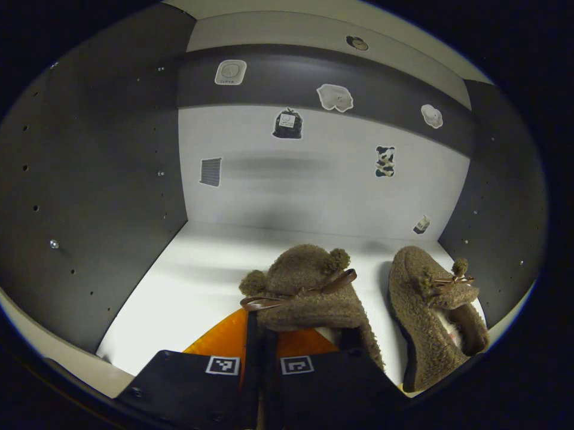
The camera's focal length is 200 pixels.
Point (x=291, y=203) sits 30.3 centimetres from the camera.
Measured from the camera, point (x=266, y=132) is 24.0 centimetres away.
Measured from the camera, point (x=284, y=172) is 27.4 centimetres away.
